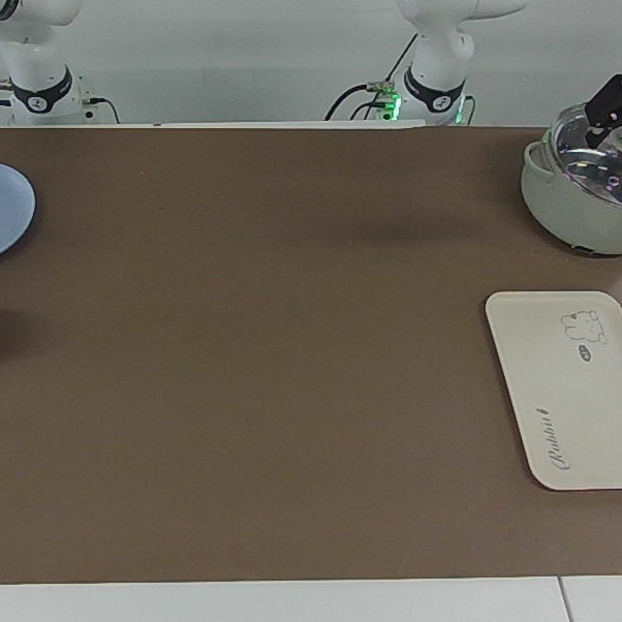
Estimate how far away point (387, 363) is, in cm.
96.4
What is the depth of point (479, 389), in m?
0.939
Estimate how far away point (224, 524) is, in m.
0.824
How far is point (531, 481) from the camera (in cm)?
85.5
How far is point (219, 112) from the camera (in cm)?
203.8
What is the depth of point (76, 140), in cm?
122.4
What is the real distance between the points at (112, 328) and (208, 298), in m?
0.158
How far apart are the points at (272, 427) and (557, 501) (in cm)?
39.0
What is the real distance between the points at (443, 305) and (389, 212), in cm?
20.3
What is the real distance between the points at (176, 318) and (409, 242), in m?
0.424
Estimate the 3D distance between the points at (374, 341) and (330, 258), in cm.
16.6
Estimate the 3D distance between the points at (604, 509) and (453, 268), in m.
0.405
